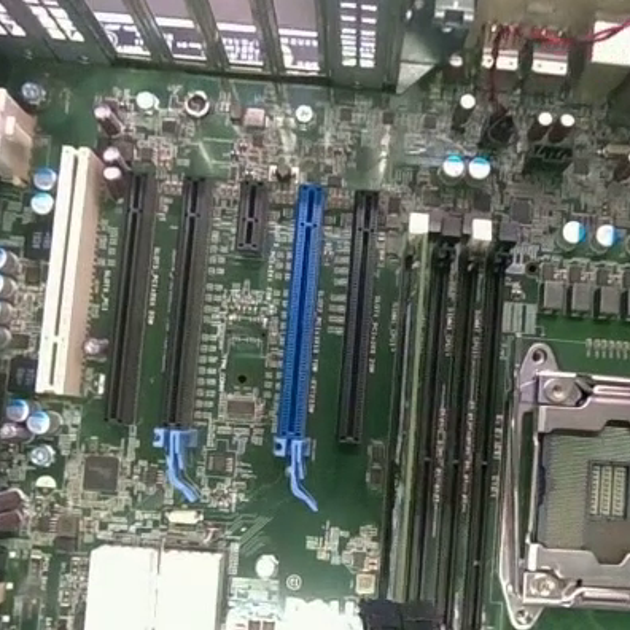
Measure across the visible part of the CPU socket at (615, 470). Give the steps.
Physical span: about 8.3 cm
Opposite edges: (607, 609), (621, 377)
Span in pixels = sqrt((621 - 607)^2 + (609 - 377)^2) = 232 px
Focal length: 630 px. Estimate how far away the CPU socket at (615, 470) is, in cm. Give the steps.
Depth = focal length * physical span / span in pixels = 630 * 8.3 / 232 = 22.5 cm
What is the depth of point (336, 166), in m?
0.23
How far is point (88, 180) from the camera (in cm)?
21.6
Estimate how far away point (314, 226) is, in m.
0.22
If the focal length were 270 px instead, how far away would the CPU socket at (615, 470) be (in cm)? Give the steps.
Depth = focal length * physical span / span in pixels = 270 * 8.3 / 232 = 9.7 cm
